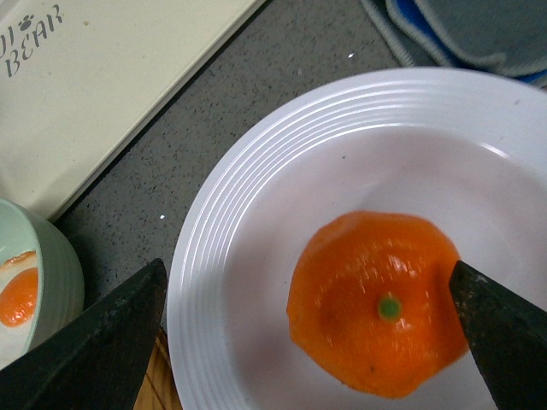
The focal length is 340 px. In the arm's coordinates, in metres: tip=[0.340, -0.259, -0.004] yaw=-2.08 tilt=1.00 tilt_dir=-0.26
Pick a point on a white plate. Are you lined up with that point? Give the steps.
White plate: pixel (214, 257)
Going straight down, the gripper lands at: (321, 285)
Offset right in the picture ≈ -0.067 m
Offset up in the picture ≈ 0.027 m
Picture right, in the arm's axes = (cos(yaw), sin(yaw)) = (cos(-2.08), sin(-2.08)) = (-0.487, -0.873)
Picture up, in the arm's axes = (-sin(yaw), cos(yaw)) = (0.873, -0.487)
Move = offset right × picture right + offset up × picture up = -0.067 × (-0.487, -0.873) + 0.027 × (0.873, -0.487) = (0.056, 0.045) m
Target = tip + move = (0.340, -0.259) + (0.056, 0.045) = (0.396, -0.214) m
Distance to move = √(0.056² + 0.045²) = 0.072 m
Lined up (within 0.02 m)? 0.072 ≥ 0.02, so no
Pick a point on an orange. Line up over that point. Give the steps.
Orange: pixel (375, 302)
Going straight down, the gripper lands at: (321, 285)
Offset right in the picture ≈ 0.018 m
Offset up in the picture ≈ -0.007 m
Picture right, in the arm's axes = (cos(yaw), sin(yaw)) = (cos(-2.08), sin(-2.08)) = (-0.487, -0.873)
Picture up, in the arm's axes = (-sin(yaw), cos(yaw)) = (0.873, -0.487)
Move = offset right × picture right + offset up × picture up = 0.018 × (-0.487, -0.873) + (-0.007) × (0.873, -0.487) = (-0.015, -0.012) m
Target = tip + move = (0.340, -0.259) + (-0.015, -0.012) = (0.325, -0.271) m
Distance to move = √((-0.015)² + (-0.012)²) = 0.019 m
Lined up to begin with (within 0.02 m)? 0.019 < 0.02, so yes
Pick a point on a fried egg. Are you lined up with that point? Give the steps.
Fried egg: pixel (17, 295)
Going straight down, the gripper lands at: (321, 285)
Offset right in the picture ≈ -0.218 m
Offset up in the picture ≈ 0.012 m (measured in the arm's xy plane; from this camera angle, the point appears below the landing spot)
Picture right, in the arm's axes = (cos(yaw), sin(yaw)) = (cos(-2.08), sin(-2.08)) = (-0.487, -0.873)
Picture up, in the arm's axes = (-sin(yaw), cos(yaw)) = (0.873, -0.487)
Move = offset right × picture right + offset up × picture up = -0.218 × (-0.487, -0.873) + 0.012 × (0.873, -0.487) = (0.117, 0.184) m
Target = tip + move = (0.340, -0.259) + (0.117, 0.184) = (0.457, -0.075) m
Distance to move = √(0.117² + 0.184²) = 0.218 m
Lined up (within 0.02 m)? 0.218 ≥ 0.02, so no
